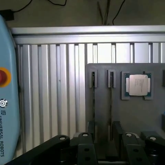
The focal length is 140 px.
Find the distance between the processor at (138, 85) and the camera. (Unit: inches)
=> Around 10.3in
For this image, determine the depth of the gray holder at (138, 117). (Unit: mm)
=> Around 275mm
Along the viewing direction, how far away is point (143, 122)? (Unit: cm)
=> Around 27.5cm
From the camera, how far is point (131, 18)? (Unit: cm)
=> Around 105.1cm
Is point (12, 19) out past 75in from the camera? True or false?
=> False
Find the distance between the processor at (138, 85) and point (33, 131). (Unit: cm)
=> Around 24.5cm
